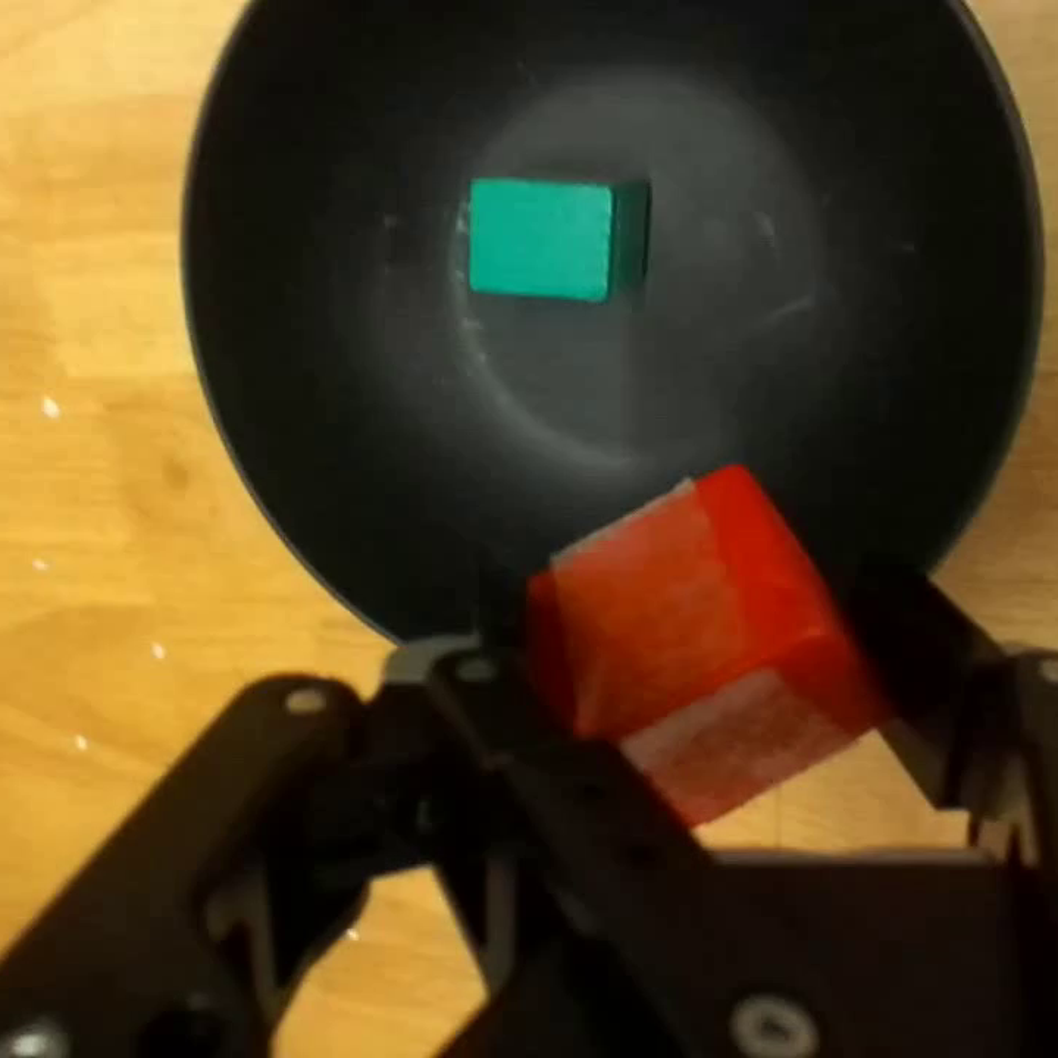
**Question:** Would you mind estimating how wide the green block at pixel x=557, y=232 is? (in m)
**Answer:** 0.024 m

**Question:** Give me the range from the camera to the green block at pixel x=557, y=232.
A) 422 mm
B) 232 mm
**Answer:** B) 232 mm

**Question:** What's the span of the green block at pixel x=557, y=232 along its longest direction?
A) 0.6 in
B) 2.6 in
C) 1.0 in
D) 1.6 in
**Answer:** D) 1.6 in

